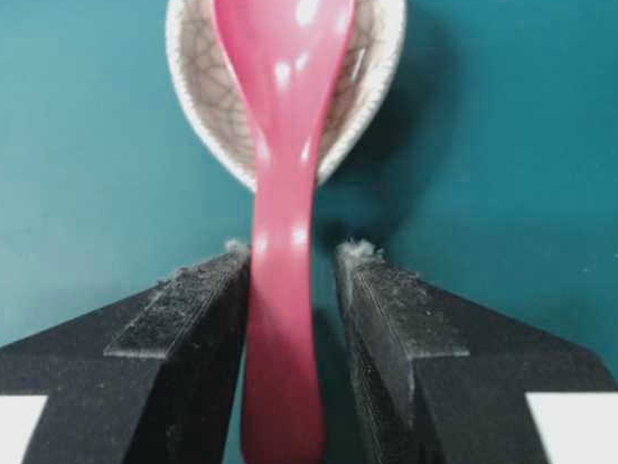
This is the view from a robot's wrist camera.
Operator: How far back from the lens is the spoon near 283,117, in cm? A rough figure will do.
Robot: 18
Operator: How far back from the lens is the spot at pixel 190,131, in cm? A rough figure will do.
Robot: 20
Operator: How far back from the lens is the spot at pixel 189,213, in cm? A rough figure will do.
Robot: 19
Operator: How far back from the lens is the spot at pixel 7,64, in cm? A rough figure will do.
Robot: 22
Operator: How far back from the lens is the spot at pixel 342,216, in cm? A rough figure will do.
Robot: 18
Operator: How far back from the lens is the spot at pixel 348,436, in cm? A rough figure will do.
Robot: 16
